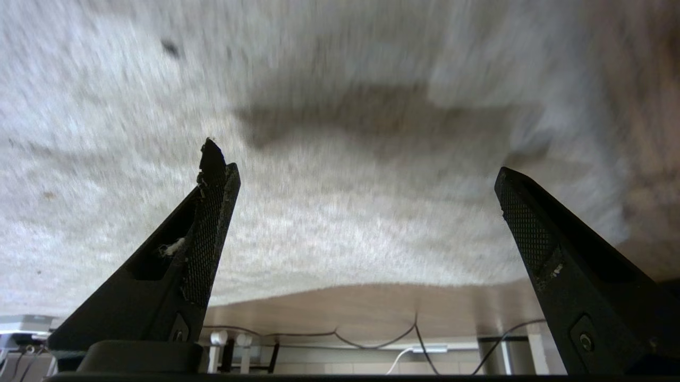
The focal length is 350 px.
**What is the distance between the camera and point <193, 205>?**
approx. 101 millimetres

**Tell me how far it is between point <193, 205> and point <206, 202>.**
approx. 4 millimetres

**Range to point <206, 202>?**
approx. 103 millimetres

